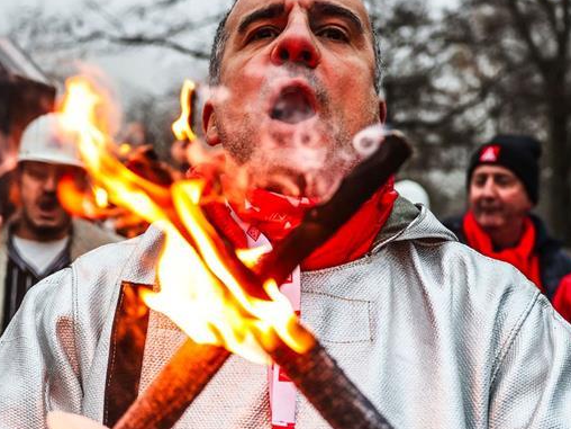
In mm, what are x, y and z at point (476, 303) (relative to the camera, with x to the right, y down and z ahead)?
(338, 160, 1604)

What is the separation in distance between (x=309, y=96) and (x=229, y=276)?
68cm

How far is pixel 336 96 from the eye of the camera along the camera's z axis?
1667mm

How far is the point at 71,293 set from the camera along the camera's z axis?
63.7 inches

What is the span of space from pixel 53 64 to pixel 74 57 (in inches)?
4.7

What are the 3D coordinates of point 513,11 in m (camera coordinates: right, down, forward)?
(1.94, -1.73, 7.93)

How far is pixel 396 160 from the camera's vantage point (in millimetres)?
1045

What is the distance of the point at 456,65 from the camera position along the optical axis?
816cm

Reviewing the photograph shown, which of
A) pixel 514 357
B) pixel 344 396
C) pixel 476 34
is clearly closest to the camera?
pixel 344 396

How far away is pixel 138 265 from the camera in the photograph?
5.33 feet

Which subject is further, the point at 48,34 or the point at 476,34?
the point at 476,34

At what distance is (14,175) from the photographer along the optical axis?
4216 mm

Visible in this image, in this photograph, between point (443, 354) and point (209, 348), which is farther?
point (443, 354)

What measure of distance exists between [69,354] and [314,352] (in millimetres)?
725

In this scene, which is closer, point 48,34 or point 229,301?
point 229,301

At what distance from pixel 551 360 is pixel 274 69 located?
0.71 m

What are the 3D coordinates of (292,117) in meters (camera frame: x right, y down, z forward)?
(0.01, -0.18, 1.65)

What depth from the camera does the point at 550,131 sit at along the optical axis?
973 cm

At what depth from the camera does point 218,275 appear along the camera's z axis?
1063 mm

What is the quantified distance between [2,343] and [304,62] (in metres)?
0.77

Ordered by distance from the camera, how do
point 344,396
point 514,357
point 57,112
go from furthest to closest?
point 57,112 → point 514,357 → point 344,396

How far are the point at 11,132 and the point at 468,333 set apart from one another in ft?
10.8

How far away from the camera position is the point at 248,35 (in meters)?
1.74
